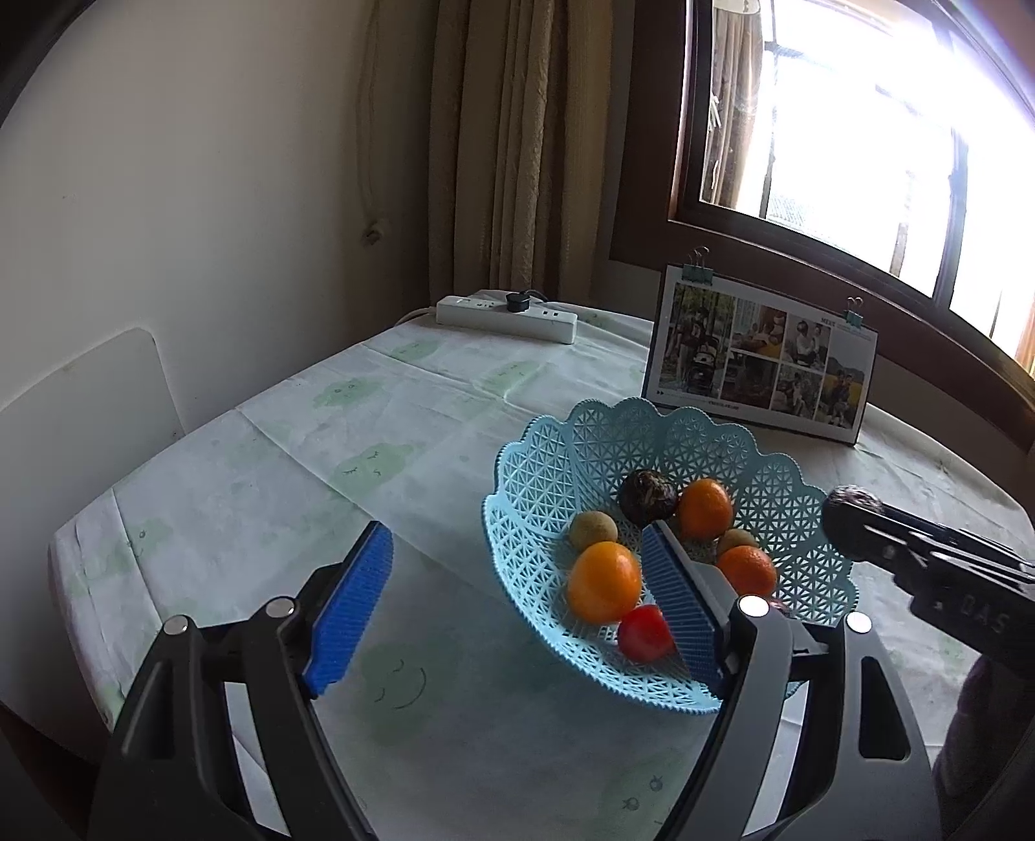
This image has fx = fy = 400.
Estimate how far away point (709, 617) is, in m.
0.070
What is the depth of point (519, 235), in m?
0.710
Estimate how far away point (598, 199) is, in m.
0.699
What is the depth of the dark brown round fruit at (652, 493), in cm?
25.3
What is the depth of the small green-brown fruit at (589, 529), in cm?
22.9
